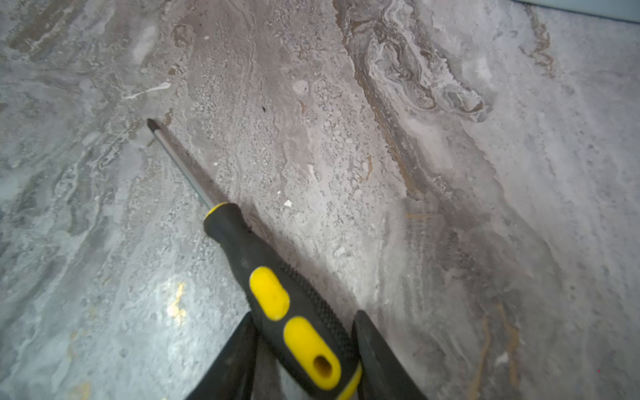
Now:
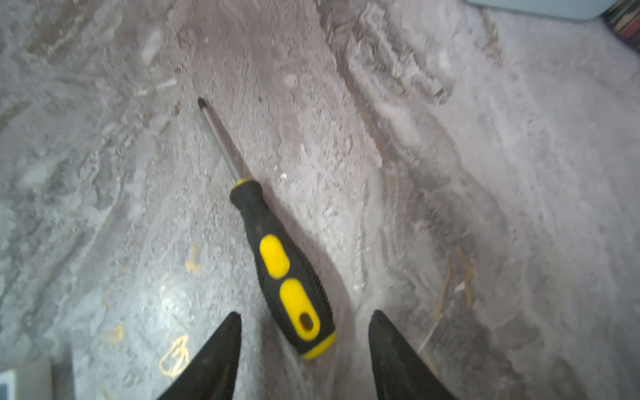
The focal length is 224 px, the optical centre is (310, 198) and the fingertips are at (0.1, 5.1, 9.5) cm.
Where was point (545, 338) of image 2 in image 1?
out of view
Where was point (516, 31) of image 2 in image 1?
[571, 34]
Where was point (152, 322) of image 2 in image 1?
[124, 380]
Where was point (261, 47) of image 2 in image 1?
[267, 47]
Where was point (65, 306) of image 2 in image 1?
[25, 353]
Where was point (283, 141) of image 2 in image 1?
[289, 161]
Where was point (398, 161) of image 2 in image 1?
[426, 191]
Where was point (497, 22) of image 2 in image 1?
[548, 23]
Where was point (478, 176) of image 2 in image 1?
[525, 214]
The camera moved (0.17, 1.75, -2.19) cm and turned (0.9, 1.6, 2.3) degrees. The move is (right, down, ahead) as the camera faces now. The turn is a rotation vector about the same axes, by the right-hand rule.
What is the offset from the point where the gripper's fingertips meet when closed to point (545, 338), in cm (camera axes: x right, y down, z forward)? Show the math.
Same point in image 1: out of view, so can't triangulate
Depth by eye ≈ 11.0 cm
Right of the camera ≈ 11.6 cm
Down from the camera ≈ 6.4 cm
Offset = (right, down, depth) − fingertips = (11.6, 6.4, 11.0) − (0.1, 5.1, 9.5) = (11.5, 1.3, 1.5) cm
Is that point where the fingertips would close? no
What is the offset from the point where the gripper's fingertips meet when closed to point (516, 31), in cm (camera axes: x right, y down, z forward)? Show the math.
Same point in image 1: (571, 34)
Lens distortion: small
Without the rotation = (571, 34) rotated by (-0.9, -1.6, -2.3) degrees = (548, 34)
Disparity in x = 548 − 516 = 32 px
Pixels from centre = 548 − 310 = 238 px
Depth = (focal length × move right − pixels from centre × move ahead) / disparity = (224 × 0.17 − 238 × (-2.19)) / 32 = (38.08 − (-521.22)) / 32 = 559.3 / 32 = 17.5 cm
Right of the camera ≈ 16.2 cm
Down from the camera ≈ -12.2 cm
Offset = (right, down, depth) − fingertips = (16.2, -12.2, 17.5) − (0.1, 5.1, 9.5) = (16.1, -17.3, 8.0) cm
Is that point where the fingertips would close? no
